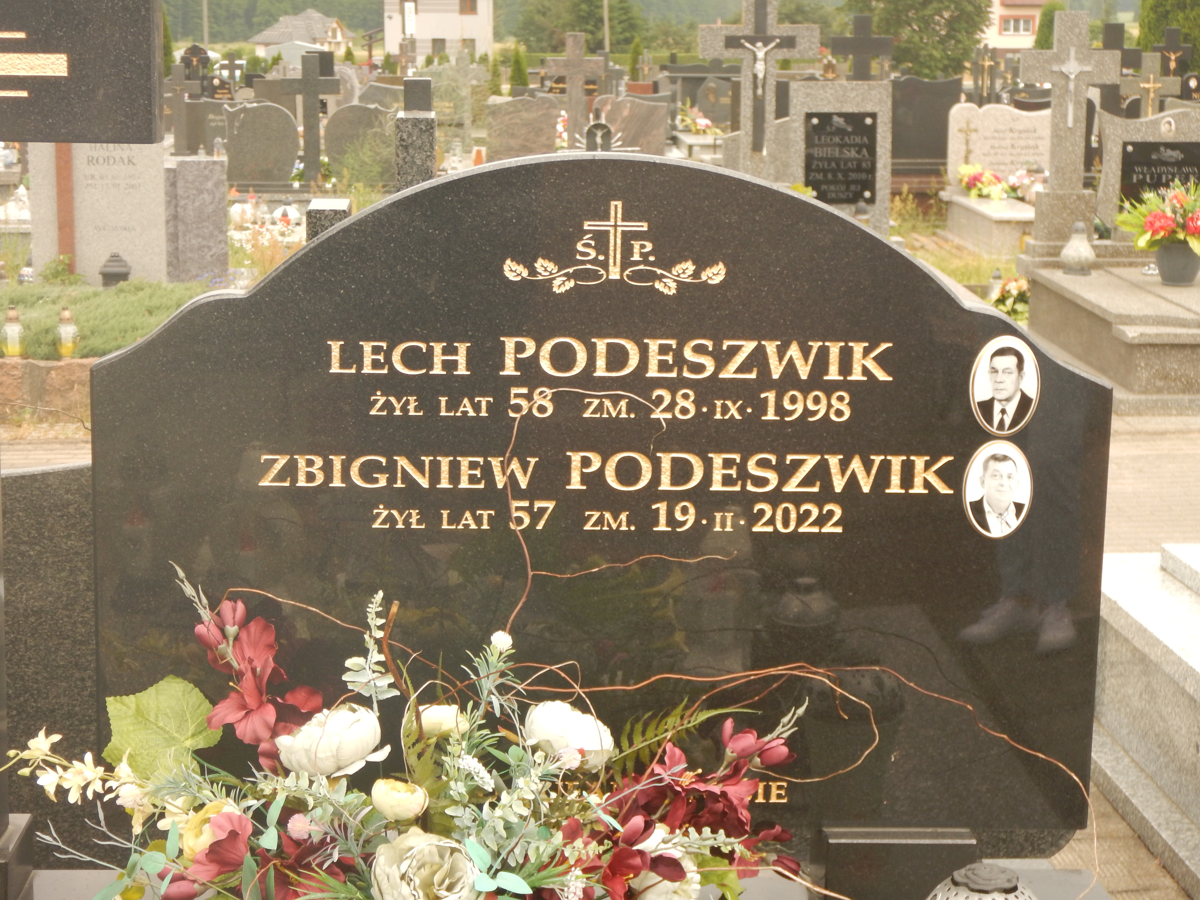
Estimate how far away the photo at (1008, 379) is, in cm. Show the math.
Edges: (1004, 335), (1004, 435)
Real size ≈ 12.6 cm
Size in the image = 435 − 335 = 100 px
Focal length ≈ 2320 px
Depth = focal length × real size / size in the image = 2320 × 12.6 / 100 = 292.3 cm
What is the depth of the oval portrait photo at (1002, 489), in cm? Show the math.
Edges: (998, 440), (998, 538)
Real size ≈ 12.4 cm
Size in the image = 538 − 440 = 98 px
Depth = focal length × real size / size in the image = 2320 × 12.4 / 98 = 293.6 cm
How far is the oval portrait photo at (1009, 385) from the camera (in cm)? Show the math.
Edges: (1005, 335), (1004, 435)
Real size ≈ 12.7 cm
Size in the image = √((1005 − 1004)² + (435 − 335)²) = 100 px
Depth = focal length × real size / size in the image = 2320 × 12.7 / 100 = 294.6 cm
